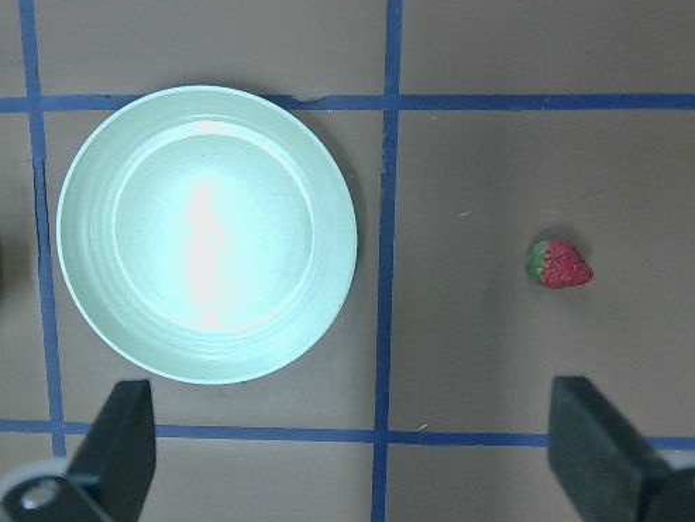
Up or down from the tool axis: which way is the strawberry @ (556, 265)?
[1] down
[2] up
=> 1
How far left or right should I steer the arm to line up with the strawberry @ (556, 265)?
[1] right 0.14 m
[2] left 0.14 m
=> 1
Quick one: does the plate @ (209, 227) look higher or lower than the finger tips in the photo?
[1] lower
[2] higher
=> 2
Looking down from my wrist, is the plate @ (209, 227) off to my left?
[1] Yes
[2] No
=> 1
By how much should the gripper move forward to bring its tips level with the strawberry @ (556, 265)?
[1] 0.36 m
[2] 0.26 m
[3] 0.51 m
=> 2
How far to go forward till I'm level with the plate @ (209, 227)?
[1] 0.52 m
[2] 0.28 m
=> 2
